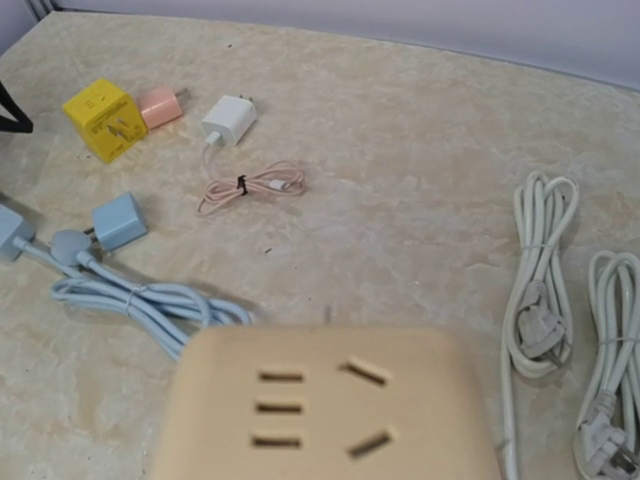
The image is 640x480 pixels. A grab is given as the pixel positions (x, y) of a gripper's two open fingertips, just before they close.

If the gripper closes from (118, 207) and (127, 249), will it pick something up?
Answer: Yes

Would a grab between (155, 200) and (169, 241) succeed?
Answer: No

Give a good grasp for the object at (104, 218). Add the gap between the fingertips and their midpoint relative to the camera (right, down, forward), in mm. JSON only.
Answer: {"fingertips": [[92, 232], [154, 211]], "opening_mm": 66, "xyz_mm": [-182, -17, 468]}

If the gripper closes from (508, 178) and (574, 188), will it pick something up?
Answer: No

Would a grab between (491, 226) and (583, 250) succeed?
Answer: Yes

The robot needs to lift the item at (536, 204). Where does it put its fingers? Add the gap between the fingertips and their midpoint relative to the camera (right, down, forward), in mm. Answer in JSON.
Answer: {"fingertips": [[500, 277], [575, 289]], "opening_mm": 58, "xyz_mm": [169, 33, 366]}

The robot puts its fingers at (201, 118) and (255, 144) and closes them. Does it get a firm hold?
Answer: Yes

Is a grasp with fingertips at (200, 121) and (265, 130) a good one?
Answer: Yes

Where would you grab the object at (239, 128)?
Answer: [[200, 154], [259, 106]]

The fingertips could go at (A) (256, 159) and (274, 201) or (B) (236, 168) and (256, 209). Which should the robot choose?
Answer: B

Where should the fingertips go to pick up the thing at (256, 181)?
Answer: [[231, 172], [259, 208]]

